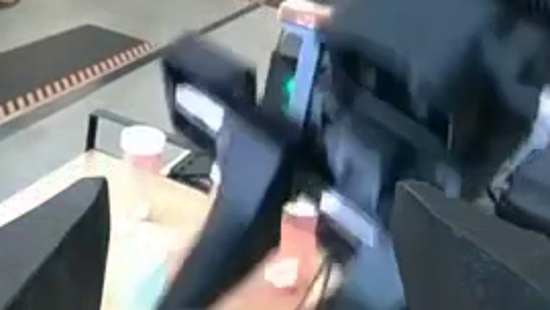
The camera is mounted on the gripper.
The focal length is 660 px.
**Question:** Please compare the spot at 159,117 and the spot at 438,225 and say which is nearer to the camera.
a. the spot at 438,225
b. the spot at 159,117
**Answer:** a.

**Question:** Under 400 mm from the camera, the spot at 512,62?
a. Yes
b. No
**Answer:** a.

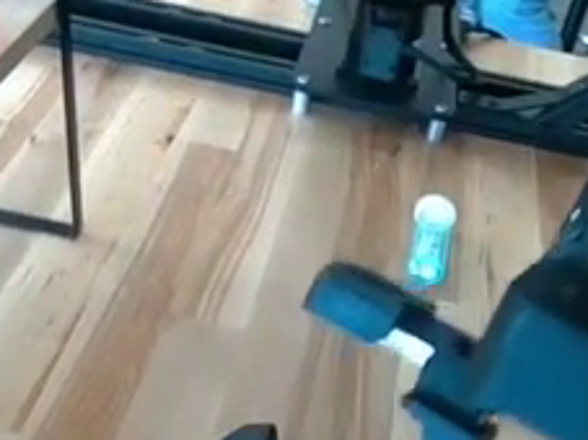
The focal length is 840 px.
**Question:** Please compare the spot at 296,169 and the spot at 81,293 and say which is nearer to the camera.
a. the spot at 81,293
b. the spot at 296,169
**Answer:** a.

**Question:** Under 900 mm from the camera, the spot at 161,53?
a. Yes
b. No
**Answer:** a.

